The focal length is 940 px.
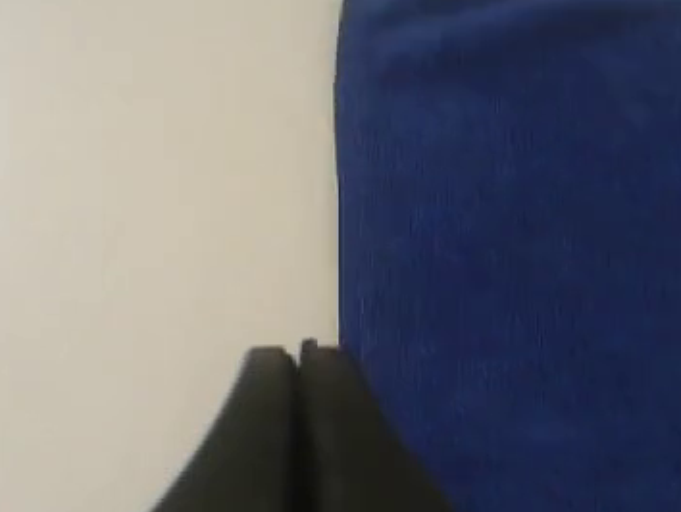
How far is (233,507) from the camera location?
82mm

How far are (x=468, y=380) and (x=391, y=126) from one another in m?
0.079

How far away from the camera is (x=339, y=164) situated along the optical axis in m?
0.279

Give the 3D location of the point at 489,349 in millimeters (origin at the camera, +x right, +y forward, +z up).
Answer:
(39, 258, -24)

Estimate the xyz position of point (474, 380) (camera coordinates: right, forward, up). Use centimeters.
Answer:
(3.5, 25.4, -3.2)

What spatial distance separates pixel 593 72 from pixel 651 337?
3.51 inches

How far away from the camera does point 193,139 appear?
0.274 m

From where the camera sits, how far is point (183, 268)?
0.256m

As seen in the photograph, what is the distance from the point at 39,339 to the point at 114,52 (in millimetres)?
94

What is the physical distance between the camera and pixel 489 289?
0.873 feet

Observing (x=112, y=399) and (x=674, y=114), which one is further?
(x=674, y=114)

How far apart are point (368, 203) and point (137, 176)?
0.066m

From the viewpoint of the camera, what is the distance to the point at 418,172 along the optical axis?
0.278 meters

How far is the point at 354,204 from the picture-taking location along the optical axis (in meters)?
0.271

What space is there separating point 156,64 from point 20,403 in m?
0.110

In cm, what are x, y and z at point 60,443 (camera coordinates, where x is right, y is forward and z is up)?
(-6.7, 23.0, -4.5)

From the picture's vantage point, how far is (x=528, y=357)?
0.852ft

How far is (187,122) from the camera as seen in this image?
27.7 cm

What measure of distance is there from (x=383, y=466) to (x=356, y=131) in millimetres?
201
